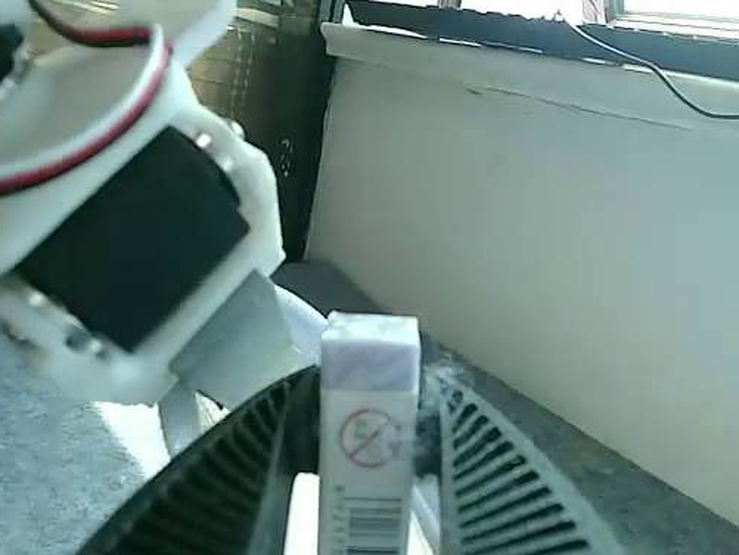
distance from camera to the eraser @ (370, 498): 4.7 inches
the point at (245, 121) depth estimate: 28.4 inches
range to the point at (149, 418): 16.7 inches
the point at (627, 154) z-depth: 18.2 inches
the point at (419, 294) z distance from camera: 25.7 inches
